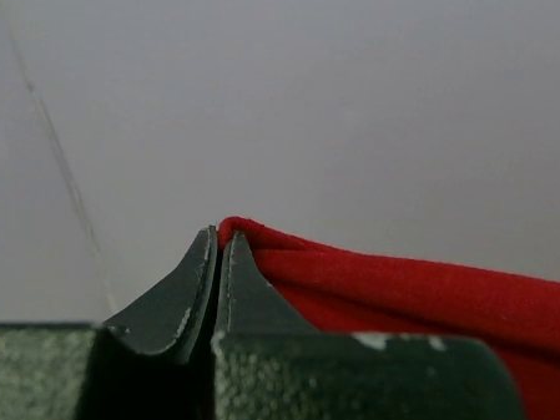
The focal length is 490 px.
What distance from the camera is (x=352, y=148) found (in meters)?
0.218

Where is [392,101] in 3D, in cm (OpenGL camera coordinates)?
(4.5, 4.4, -19.9)

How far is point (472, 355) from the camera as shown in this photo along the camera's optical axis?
1.33 inches

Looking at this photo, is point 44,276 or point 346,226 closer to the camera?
point 346,226

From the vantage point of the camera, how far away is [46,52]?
0.240 m

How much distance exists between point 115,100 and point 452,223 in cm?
17.4

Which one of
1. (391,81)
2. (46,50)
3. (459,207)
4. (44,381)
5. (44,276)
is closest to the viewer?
(44,381)

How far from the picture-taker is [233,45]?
206mm

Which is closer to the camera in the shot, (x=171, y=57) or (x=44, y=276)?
(x=171, y=57)

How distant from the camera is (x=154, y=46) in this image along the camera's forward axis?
219mm

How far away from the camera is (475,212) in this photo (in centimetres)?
21.7

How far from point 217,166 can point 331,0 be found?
0.100 m

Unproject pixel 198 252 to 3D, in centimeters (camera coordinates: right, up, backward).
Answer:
(-2.0, -1.0, -11.9)

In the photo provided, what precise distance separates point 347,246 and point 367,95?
0.269 feet

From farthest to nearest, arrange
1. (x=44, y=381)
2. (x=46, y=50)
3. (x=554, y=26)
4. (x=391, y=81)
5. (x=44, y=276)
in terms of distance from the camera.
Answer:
(x=44, y=276) → (x=46, y=50) → (x=391, y=81) → (x=554, y=26) → (x=44, y=381)

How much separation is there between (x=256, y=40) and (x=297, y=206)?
84 millimetres

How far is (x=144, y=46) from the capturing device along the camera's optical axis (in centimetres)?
22.0

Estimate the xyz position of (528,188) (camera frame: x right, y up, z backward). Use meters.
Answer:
(0.101, 0.009, -0.205)

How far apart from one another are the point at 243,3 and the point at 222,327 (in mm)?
156

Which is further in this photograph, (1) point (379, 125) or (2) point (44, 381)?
(1) point (379, 125)

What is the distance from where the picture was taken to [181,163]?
0.255 m

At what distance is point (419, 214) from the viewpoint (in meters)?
0.227
